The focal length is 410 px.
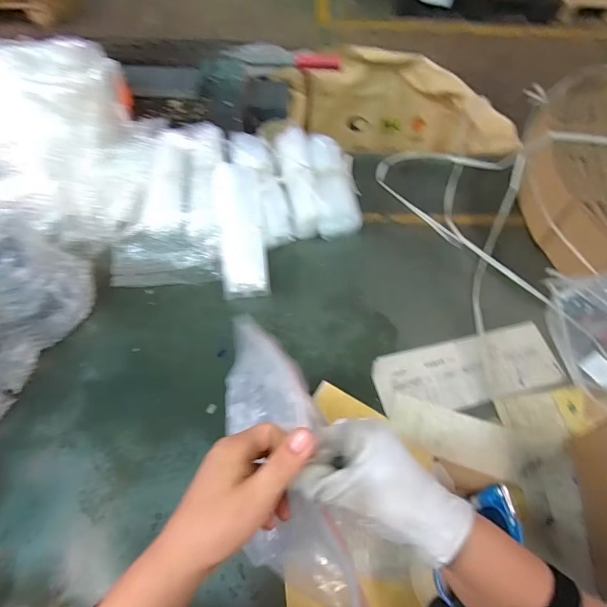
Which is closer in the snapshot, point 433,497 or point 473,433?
point 433,497

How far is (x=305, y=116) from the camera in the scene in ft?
4.219

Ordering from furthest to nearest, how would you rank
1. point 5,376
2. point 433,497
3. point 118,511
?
point 5,376
point 118,511
point 433,497

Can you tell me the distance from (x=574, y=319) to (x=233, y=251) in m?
0.580

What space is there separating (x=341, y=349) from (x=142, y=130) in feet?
1.885

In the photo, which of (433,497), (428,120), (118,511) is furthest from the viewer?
(428,120)

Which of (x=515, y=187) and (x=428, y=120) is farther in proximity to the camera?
(x=428, y=120)

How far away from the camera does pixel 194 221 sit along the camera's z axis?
29.06 inches

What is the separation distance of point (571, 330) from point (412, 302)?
0.262 meters

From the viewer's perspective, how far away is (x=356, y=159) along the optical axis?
33.43 inches

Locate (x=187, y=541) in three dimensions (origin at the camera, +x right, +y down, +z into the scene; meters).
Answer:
(-0.077, 0.158, 0.270)

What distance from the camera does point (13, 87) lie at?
29.47 inches

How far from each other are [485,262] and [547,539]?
0.432 meters

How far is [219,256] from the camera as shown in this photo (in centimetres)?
71.3

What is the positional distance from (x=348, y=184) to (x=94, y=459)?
622mm

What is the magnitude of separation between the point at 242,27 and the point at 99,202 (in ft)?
6.745

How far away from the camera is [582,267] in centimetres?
67.4

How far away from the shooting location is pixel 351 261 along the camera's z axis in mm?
745

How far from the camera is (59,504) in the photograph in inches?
20.90

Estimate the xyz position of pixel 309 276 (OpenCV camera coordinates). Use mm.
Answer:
(12, -49, 734)

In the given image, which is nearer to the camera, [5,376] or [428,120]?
[5,376]

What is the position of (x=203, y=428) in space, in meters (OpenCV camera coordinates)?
(-0.146, 0.183, 0.593)

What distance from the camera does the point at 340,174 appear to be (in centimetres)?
78.4
